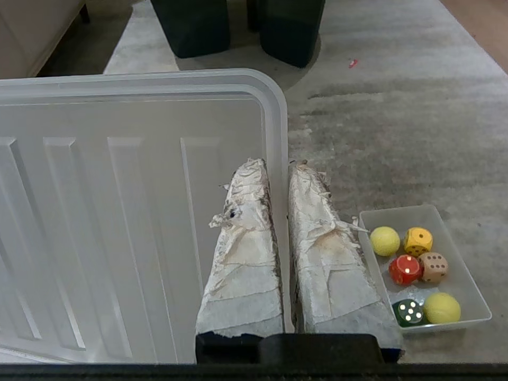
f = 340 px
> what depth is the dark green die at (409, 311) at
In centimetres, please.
66.7 cm
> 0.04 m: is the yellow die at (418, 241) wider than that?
Yes
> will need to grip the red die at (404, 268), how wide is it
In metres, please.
0.066 m
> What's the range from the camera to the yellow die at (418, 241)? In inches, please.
29.9 in
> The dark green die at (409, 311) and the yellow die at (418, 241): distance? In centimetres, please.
16.9 cm
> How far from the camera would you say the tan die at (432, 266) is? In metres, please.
0.725 m
